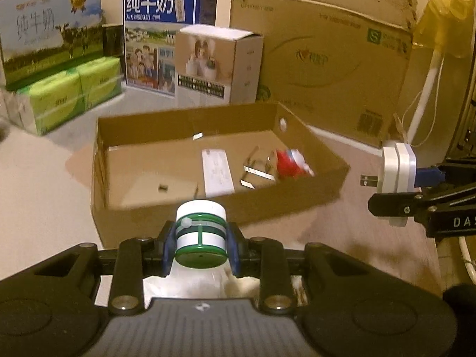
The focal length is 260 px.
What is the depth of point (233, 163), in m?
0.426
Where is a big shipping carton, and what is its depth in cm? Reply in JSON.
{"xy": [334, 18], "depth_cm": 40.8}
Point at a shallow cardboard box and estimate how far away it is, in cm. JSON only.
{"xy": [142, 152], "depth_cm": 43.1}
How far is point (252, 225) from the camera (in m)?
0.321
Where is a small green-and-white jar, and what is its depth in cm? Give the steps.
Location: (200, 219)
Edge pixels: (201, 199), (201, 268)
Apparent size = 268 − 199 = 69 px
Physical size ≈ 3.9 cm
Distance from the camera = focal length × physical size ÷ apparent size = 260 × 3.9 ÷ 69 = 14.7 cm
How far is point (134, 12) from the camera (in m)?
0.556
